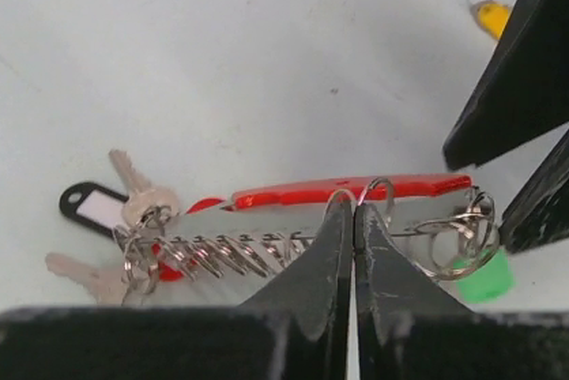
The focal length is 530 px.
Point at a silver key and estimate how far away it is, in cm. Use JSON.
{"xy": [102, 281], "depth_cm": 24.0}
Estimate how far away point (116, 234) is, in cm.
25.1
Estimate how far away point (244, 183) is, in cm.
27.2
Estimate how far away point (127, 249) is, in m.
0.25
